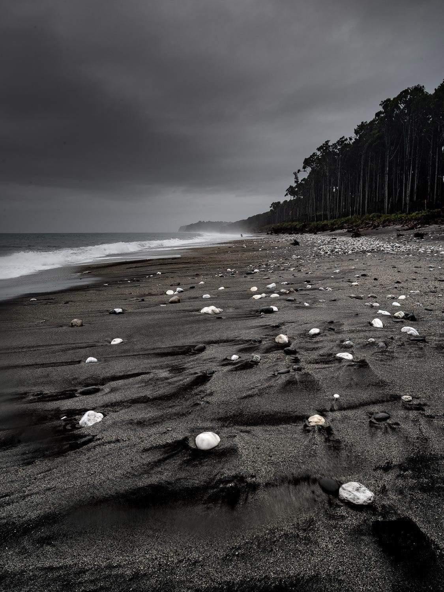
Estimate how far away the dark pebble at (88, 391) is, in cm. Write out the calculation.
Edge pixels: (78, 393), (100, 388)
True span: about 19.8 cm
Span in the image = sqrt((100 - 78)^2 + (393 - 388)^2) = 23 px
Focal length: about 290 px
Depth = focal length * true span / span in the image = 290 * 19.8 / 23 = 249.7 cm
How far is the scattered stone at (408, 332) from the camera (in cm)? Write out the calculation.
Edge pixels: (401, 329), (419, 334)
True span: about 21.9 cm
Span in the image = sqrt((419 - 401)^2 + (334 - 329)^2) = 19 px
Depth = focal length * true span / span in the image = 290 * 21.9 / 19 = 334.3 cm
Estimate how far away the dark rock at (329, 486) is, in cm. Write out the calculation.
Edge pixels: (319, 484), (339, 484)
True span: about 10.7 cm
Span in the image = 339 - 319 = 20 px
Depth = focal length * true span / span in the image = 290 * 10.7 / 20 = 155.2 cm
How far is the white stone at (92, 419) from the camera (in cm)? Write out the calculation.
Edge pixels: (79, 424), (102, 414)
True span: about 18.6 cm
Span in the image = sqrt((102 - 79)^2 + (424 - 414)^2) = 25 px
Depth = focal length * true span / span in the image = 290 * 18.6 / 25 = 215.8 cm
